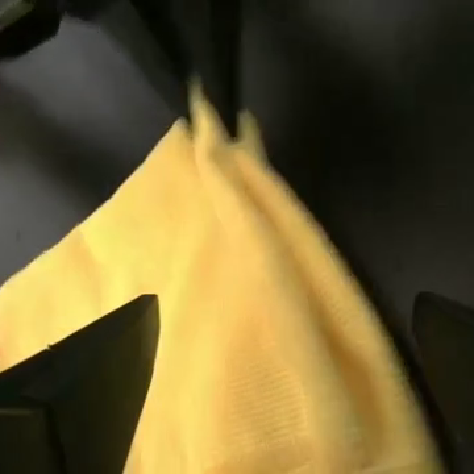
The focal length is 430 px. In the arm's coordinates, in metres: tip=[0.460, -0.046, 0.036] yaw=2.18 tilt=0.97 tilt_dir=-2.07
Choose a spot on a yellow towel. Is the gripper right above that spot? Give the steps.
Yellow towel: at (279, 396)
Where the gripper would land: (332, 337)
Error right in the image ~ -0.020 m
Error up in the image ~ -0.015 m
Image right, in the arm's axes = (cos(yaw), sin(yaw)) = (cos(2.18), sin(2.18)) = (-0.572, 0.820)
Image up, in the arm's axes = (-sin(yaw), cos(yaw)) = (-0.820, -0.572)
Move = error right * image right + error up * image up = -0.020 * (-0.572, 0.820) + (-0.015) * (-0.820, -0.572) = (0.024, -0.008) m
Goal = tip + move = (0.460, -0.046) + (0.024, -0.008) = (0.484, -0.054) m
Length of the move = sqrt(0.024**2 + (-0.008)**2) = 0.025 m
Lined up (within 0.02 m)? 0.025 >= 0.02, so no
